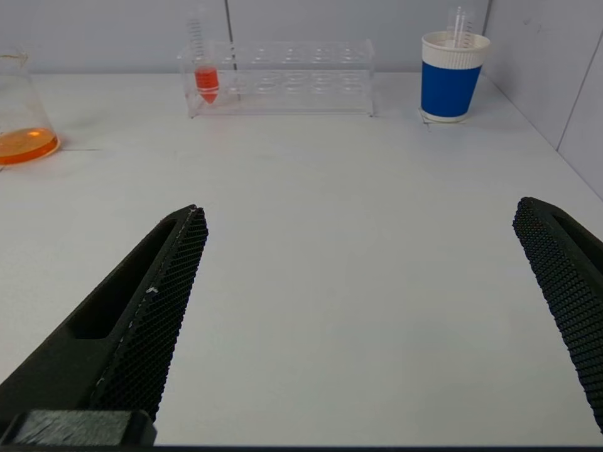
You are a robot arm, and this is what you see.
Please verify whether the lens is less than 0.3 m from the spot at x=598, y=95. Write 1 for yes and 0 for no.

0

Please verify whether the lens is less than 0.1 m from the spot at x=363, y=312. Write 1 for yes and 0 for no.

0

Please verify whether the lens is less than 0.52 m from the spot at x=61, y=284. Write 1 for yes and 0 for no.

1

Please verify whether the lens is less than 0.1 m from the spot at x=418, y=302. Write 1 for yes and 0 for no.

0

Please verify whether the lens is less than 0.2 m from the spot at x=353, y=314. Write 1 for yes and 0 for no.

0

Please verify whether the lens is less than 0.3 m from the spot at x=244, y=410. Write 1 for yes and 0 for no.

1

